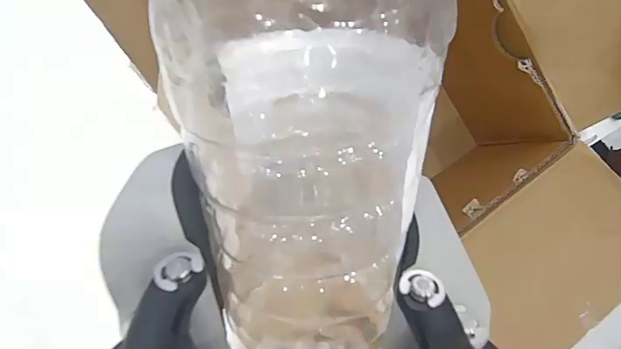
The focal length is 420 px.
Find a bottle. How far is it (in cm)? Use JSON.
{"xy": [305, 13], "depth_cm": 7.3}
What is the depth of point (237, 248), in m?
0.10
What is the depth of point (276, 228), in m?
0.09
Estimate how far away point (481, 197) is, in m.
0.40
